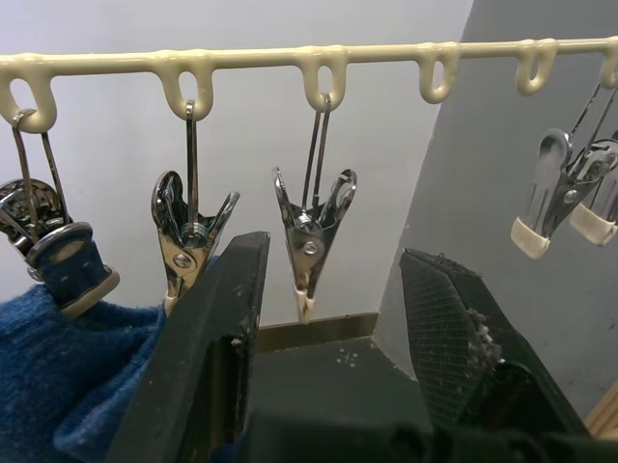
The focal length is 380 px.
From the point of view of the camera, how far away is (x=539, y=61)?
0.450ft

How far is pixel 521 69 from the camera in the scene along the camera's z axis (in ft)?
0.46

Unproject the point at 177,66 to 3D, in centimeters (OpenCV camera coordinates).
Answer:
(-3.9, -4.8, 11.0)

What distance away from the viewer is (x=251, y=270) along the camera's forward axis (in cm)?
7.9

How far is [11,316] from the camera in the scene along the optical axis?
123 mm

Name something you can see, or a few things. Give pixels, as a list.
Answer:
- empty metal clip [310, 231]

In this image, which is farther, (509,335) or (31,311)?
(31,311)

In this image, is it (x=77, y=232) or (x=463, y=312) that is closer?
(x=463, y=312)

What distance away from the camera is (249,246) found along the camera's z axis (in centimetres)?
8.9

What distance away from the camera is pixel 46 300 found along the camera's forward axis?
0.13 m

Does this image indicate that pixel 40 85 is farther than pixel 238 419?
Yes

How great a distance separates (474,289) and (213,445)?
5.8 centimetres

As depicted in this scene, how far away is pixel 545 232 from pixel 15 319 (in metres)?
0.22

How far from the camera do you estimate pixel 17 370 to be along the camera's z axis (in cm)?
11.8

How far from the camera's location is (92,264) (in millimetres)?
144

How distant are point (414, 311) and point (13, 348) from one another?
0.410 ft

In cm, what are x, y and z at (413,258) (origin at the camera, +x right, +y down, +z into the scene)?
(2.8, 0.8, 10.0)

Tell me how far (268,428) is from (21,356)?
117 millimetres
